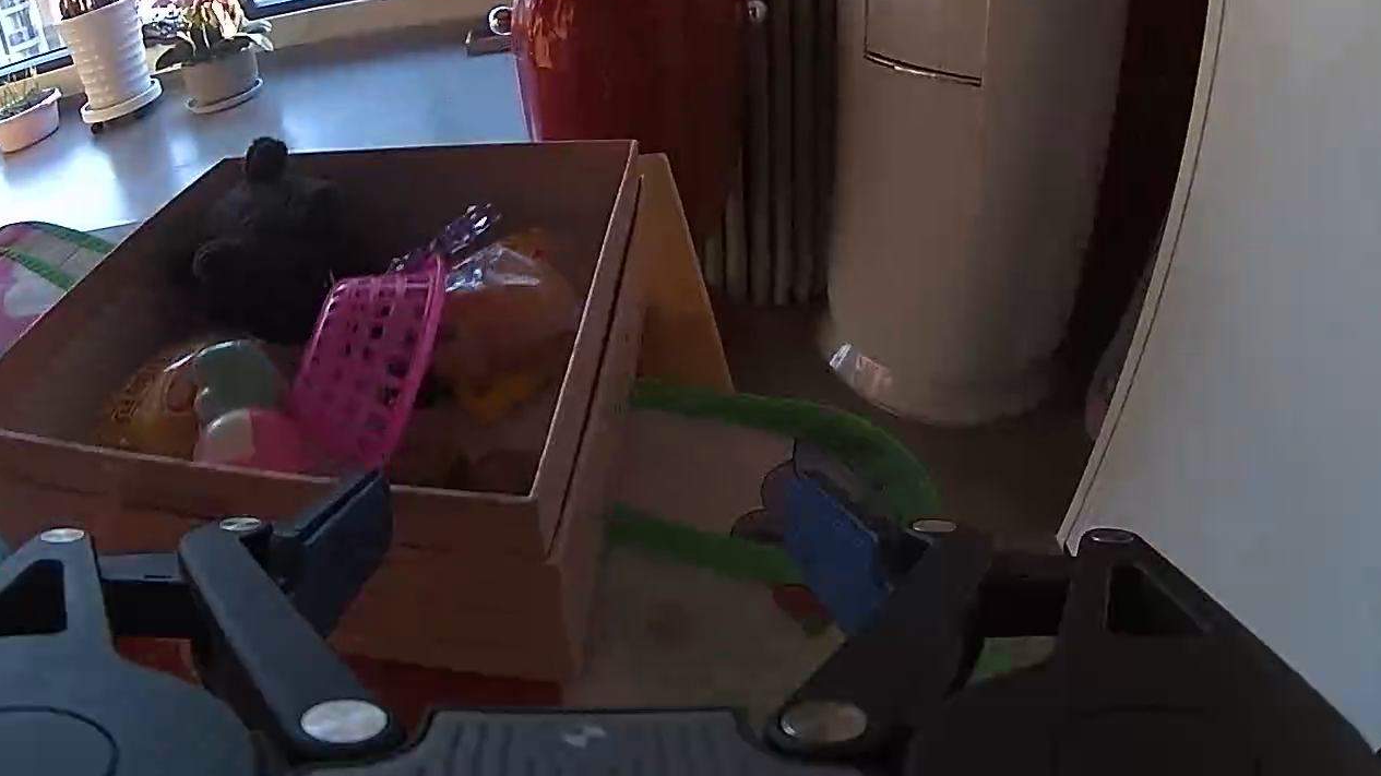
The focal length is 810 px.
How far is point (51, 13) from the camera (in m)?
2.591
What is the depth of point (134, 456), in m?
0.155
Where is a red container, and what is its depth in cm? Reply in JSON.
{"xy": [626, 38], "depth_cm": 80.2}
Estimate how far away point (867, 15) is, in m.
0.784
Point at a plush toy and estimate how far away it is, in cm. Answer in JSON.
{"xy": [274, 255], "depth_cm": 27.3}
